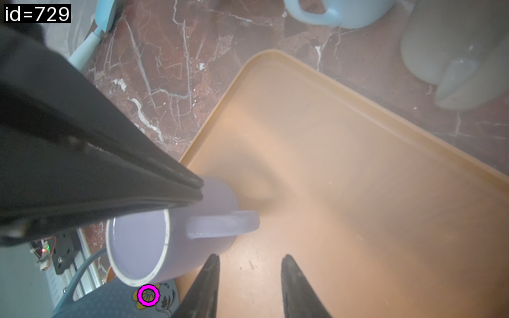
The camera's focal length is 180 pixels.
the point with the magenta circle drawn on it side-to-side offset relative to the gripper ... 0.10 meters left
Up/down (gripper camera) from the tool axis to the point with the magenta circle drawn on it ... down
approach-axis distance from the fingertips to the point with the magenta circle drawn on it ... 0.05 meters
